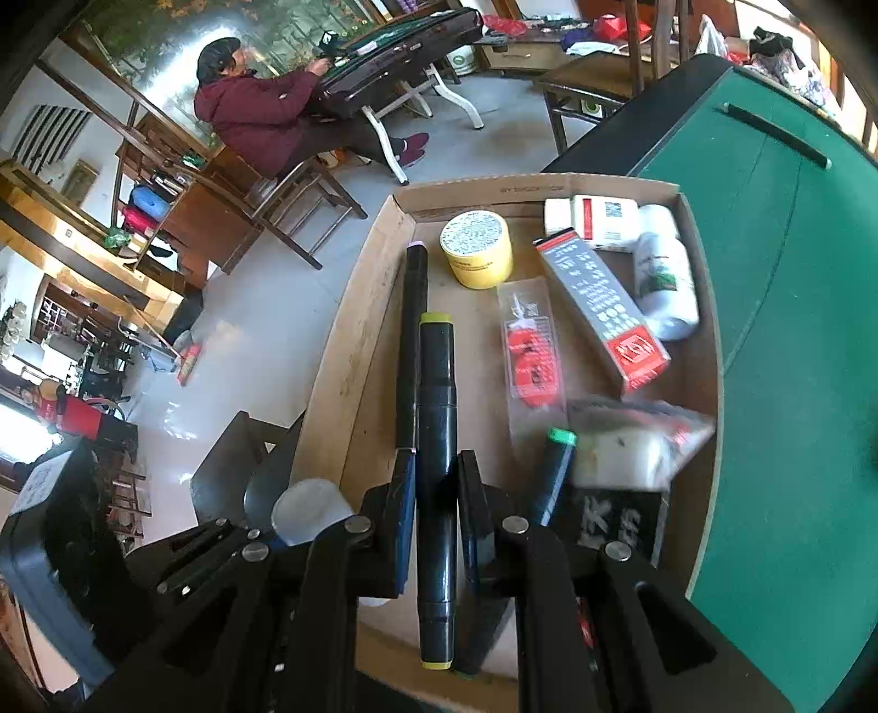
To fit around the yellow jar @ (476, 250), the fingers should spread 39 mm.
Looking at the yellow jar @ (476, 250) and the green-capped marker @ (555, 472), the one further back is the yellow jar.
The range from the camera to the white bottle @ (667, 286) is 133 mm.
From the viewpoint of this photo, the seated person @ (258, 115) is 915 mm away.
